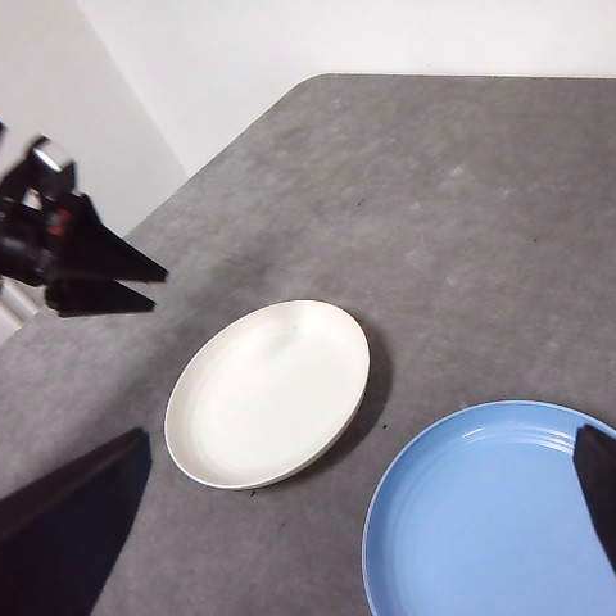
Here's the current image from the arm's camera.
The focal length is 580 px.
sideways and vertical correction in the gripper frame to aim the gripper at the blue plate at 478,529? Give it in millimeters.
right by 78, down by 213
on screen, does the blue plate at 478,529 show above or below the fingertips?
Below.
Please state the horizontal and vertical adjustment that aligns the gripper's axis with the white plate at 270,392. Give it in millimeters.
left by 87, down by 201
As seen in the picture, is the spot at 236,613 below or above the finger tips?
Below.
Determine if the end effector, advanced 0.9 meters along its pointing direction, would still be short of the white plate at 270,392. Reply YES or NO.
NO.
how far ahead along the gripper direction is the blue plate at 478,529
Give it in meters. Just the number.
0.209
